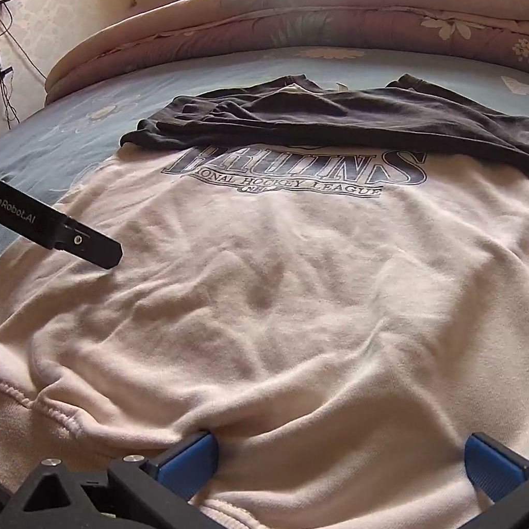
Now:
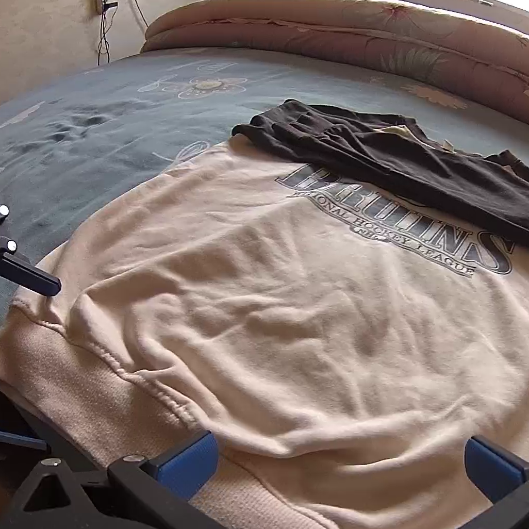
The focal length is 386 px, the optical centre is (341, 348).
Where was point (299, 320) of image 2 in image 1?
[183, 293]
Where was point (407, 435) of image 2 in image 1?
[318, 385]
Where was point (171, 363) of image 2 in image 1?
[59, 376]
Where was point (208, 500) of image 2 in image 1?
hidden
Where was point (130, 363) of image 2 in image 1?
[33, 390]
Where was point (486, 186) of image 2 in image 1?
[387, 110]
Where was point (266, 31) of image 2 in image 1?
[154, 46]
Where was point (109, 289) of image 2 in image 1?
[10, 326]
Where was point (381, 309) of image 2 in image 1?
[271, 255]
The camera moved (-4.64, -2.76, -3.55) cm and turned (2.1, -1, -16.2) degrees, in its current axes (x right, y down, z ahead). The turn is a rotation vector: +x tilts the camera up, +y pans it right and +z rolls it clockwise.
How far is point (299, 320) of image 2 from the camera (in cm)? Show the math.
Match in image 1: (183, 293)
Lens distortion: too large to triangulate
Estimated depth ~ 23.4 cm
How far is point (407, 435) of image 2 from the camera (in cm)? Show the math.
Match in image 1: (318, 385)
Lens distortion: small
Corrected for the turn = (318, 385) rotated by (-2.1, 1, 16.2) degrees = (313, 392)
Disparity in x = 313 - 407 = -94 px
Pixels from centre = 313 - 341 = -28 px
Depth = (focal length * move right - pixels from centre * move ahead) / disparity = (386 * (-4.64) - (-28) * (-3.55)) / (-94) = (-1791.04 - 99.4) / (-94) = -1890.44 / (-94) = 20.1 cm
